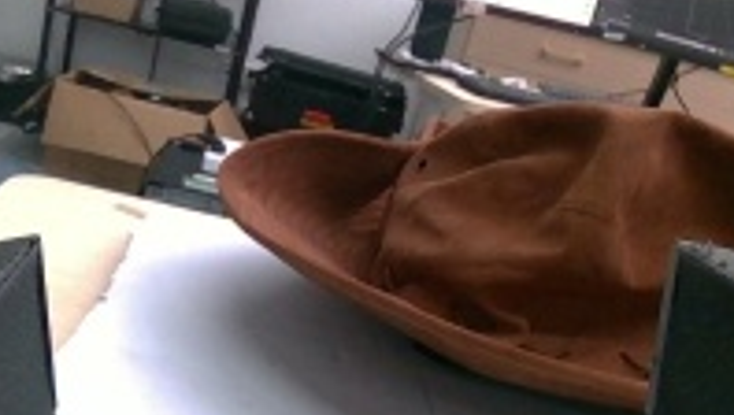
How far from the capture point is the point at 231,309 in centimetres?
34.9

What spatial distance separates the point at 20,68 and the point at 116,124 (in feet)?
2.655

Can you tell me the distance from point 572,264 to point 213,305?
15.0 cm

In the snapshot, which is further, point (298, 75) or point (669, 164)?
point (298, 75)

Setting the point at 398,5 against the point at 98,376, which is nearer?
the point at 98,376

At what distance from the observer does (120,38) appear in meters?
3.236

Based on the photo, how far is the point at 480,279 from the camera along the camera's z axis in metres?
0.324

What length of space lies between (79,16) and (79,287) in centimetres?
286.7

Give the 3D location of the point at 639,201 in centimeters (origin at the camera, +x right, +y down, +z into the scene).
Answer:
(10.5, -0.2, 32.8)

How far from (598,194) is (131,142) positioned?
2.401 metres

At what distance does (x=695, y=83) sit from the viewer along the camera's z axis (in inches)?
107.83

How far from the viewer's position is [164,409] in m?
0.257

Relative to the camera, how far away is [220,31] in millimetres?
3023

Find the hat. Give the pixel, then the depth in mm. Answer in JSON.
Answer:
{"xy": [580, 224], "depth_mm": 319}

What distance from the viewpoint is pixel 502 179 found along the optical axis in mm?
334

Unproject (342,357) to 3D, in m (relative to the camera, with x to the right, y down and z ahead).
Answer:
(-0.011, 0.063, 0.333)

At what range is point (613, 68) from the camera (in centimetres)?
271.9

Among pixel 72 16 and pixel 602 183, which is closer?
pixel 602 183
